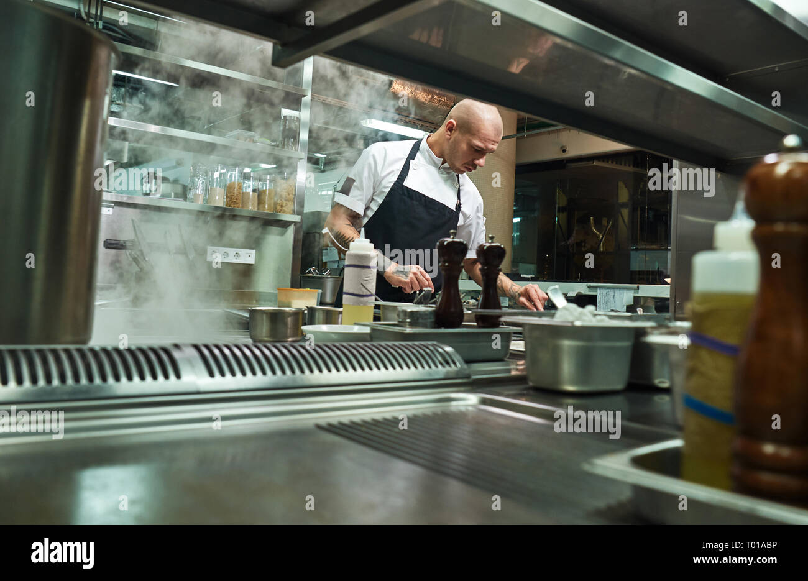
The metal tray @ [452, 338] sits 170.0 cm from the camera.
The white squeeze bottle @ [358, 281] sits 195.5 cm from the camera.
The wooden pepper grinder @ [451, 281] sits 177.3 cm from the camera.
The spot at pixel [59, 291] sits 129.0 cm from the camera.
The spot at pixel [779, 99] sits 279.2 cm from the camera.
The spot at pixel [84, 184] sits 132.3 cm from the camera.
